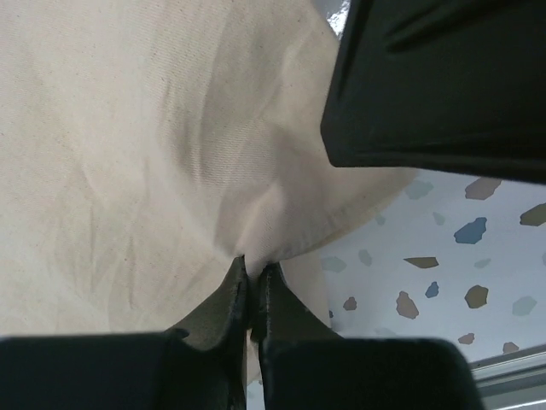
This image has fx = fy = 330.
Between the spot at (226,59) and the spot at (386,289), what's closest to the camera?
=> the spot at (226,59)
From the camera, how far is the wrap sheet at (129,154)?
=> about 18.8 cm
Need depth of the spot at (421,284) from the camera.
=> about 19.8 cm
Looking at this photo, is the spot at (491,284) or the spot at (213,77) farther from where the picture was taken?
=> the spot at (491,284)
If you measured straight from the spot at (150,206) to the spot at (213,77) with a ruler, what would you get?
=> about 8.7 cm
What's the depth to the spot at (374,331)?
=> about 21.8 cm
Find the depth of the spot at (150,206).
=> about 19.9 cm
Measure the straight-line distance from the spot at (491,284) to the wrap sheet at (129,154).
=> about 22.0 cm
